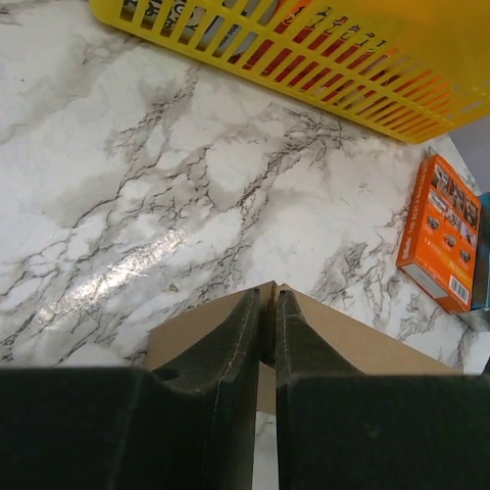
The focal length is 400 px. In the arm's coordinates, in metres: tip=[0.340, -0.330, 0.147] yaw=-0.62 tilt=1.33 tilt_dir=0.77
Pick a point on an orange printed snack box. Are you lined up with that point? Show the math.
Orange printed snack box: pixel (437, 255)
Where the gripper would land if it went straight down: (175, 338)
Gap right in the picture ≈ 0.284 m
Gap up in the picture ≈ 0.119 m
Picture right, in the arm's axes = (cos(yaw), sin(yaw)) = (cos(-0.62), sin(-0.62)) = (0.814, -0.581)
Picture up, in the arm's axes = (-sin(yaw), cos(yaw)) = (0.581, 0.814)
Move = gap right · picture right + gap up · picture up = 0.284 · (0.814, -0.581) + 0.119 · (0.581, 0.814) = (0.300, -0.068) m
Goal = tip + move = (0.340, -0.330) + (0.300, -0.068) = (0.640, -0.398) m
Distance to move = √(0.300² + (-0.068)²) = 0.308 m
Lined up (within 0.02 m)? 0.308 ≥ 0.02, so no
